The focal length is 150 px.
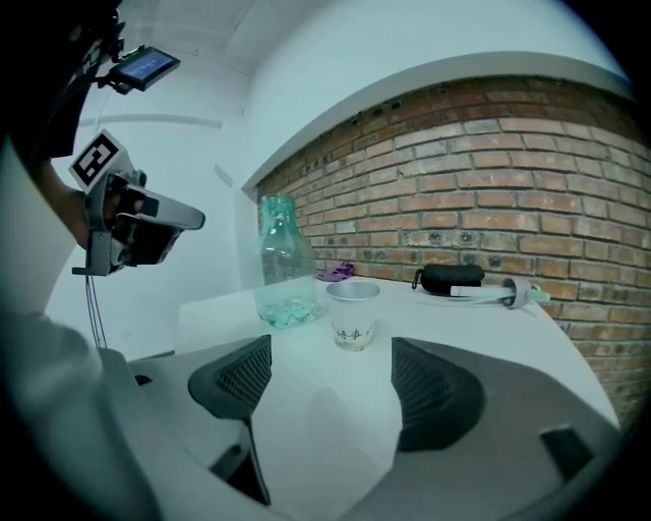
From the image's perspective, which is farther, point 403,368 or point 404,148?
point 404,148

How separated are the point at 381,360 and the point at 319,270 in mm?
641

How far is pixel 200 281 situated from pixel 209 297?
167 mm

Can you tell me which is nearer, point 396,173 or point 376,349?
point 376,349

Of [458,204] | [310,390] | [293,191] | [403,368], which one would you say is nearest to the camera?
[403,368]

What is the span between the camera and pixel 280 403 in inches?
4.90

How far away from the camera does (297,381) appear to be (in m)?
0.155

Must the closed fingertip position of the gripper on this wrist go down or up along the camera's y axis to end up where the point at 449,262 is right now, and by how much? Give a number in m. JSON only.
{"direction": "up", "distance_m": 0.061}

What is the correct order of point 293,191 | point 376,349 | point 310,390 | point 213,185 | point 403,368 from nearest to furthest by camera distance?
point 403,368 < point 310,390 < point 376,349 < point 293,191 < point 213,185

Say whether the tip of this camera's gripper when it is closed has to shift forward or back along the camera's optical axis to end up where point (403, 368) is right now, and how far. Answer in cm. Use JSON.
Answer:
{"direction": "back", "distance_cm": 3.7}

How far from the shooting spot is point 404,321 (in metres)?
0.260

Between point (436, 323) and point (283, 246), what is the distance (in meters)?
0.308

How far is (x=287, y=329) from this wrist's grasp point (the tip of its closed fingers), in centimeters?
18.3

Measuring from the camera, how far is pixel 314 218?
782 mm

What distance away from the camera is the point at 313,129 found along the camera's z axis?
57.0cm

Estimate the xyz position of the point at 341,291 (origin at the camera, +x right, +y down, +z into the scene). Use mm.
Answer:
(19, 38, 213)

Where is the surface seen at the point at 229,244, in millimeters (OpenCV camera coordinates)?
(-918, -185, 1289)

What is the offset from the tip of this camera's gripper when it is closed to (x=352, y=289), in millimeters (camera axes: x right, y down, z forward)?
(43, -17, 113)

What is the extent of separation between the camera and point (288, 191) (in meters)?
0.919

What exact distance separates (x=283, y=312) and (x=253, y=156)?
3.921 feet

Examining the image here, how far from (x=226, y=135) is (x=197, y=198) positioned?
0.703 meters

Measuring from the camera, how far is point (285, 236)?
0.264 meters

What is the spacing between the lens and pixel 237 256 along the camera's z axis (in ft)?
4.182

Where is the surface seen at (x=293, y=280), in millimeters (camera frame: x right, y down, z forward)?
(-59, 27, 261)

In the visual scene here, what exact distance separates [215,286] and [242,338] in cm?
132.4

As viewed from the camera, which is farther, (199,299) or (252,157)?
(199,299)

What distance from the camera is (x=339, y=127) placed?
590 mm
